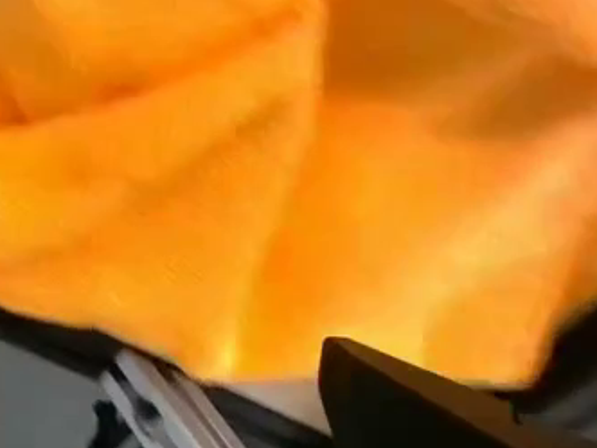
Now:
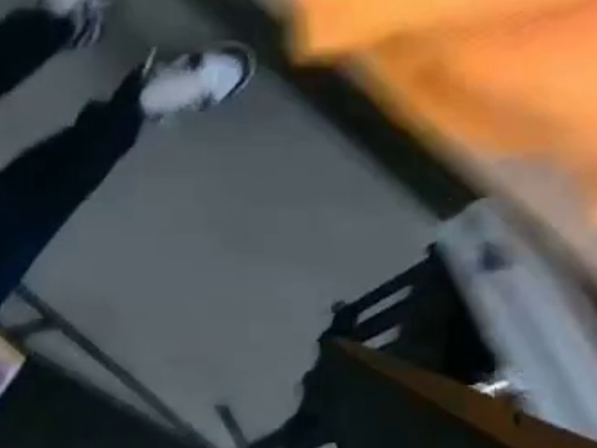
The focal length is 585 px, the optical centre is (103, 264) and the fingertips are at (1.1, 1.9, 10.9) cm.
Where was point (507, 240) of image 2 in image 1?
[150, 390]
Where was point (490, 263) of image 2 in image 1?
[150, 413]
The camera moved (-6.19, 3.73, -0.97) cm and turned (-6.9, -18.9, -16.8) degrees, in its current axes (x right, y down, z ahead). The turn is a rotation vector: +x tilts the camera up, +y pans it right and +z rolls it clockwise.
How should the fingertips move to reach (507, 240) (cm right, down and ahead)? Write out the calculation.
In image 1: (150, 390)
Lens distortion: small
Corrected for the turn = (150, 390) rotated by (6.9, 18.9, 16.8) degrees = (319, 363)
Disparity in x = 319 - 507 = -188 px
Pixels from centre = 319 - 103 = 216 px
Depth = (focal length × move right - pixels from centre × move ahead) / disparity = (585 × (-6.19) - 216 × (-0.97)) / (-188) = (-3621.15 - (-209.52)) / (-188) = -3411.63 / (-188) = 18.1 cm
Right of the camera ≈ 12.7 cm
Down from the camera ≈ -0.8 cm
From the fingertips = (right, down, depth) - fingertips = (12.7, -0.8, 18.1) - (1.1, 1.9, 10.9) = (11.6, -2.7, 7.2) cm
Between the fingers? no
